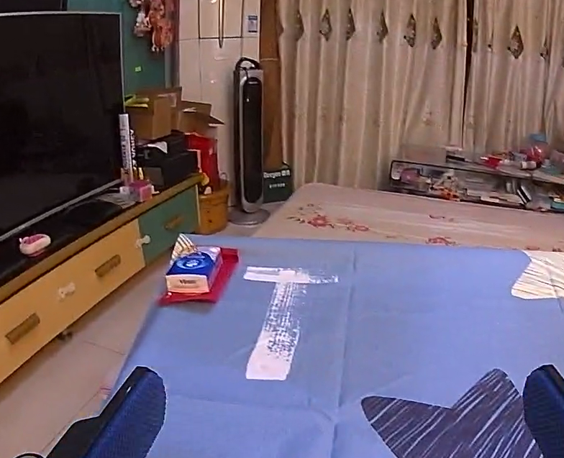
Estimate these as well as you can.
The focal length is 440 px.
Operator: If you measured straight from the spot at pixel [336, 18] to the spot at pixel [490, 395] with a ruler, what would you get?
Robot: 2.85 metres
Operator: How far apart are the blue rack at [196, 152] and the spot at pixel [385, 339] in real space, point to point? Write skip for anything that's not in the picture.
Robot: skip
